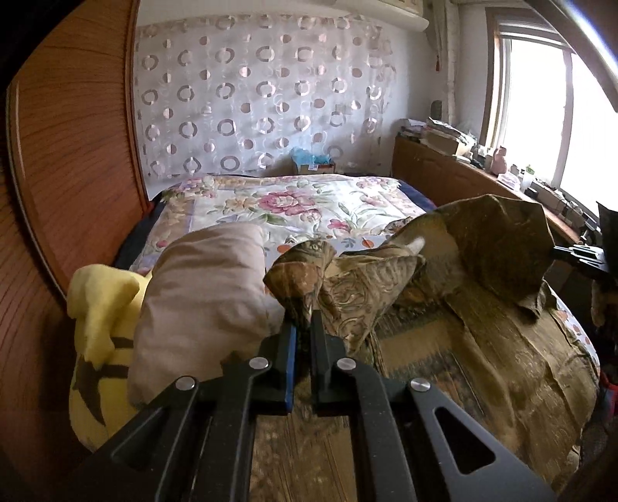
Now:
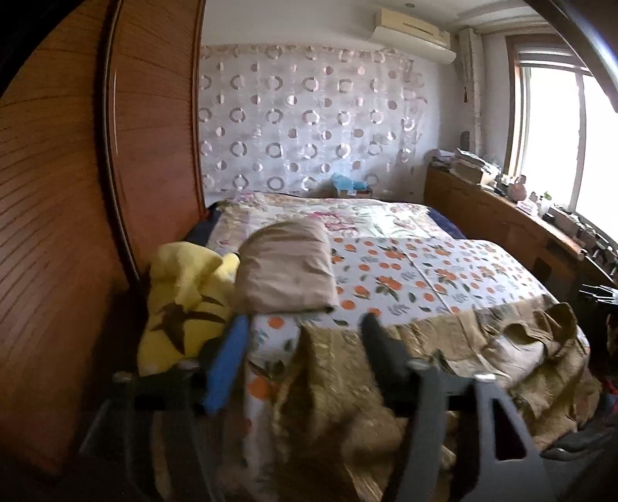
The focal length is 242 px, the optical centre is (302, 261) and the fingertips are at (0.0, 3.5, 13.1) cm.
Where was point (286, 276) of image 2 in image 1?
[188, 342]
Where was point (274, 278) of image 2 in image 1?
[169, 348]
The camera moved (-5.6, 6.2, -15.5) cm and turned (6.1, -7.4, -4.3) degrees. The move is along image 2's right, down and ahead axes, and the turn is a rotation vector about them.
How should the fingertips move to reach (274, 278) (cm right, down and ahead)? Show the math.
Match in image 1: (169, 348)
Lens distortion: too large to triangulate
Estimated depth ≈ 33.3 cm
Right of the camera ≈ -4.0 cm
Down from the camera ≈ 2.3 cm
From the fingertips = (right, down, depth) - fingertips = (-4.0, 2.3, 33.3) - (0.0, 3.5, 13.1) = (-4.0, -1.2, 20.2) cm
If I closed now, would that point be between the fingertips? no
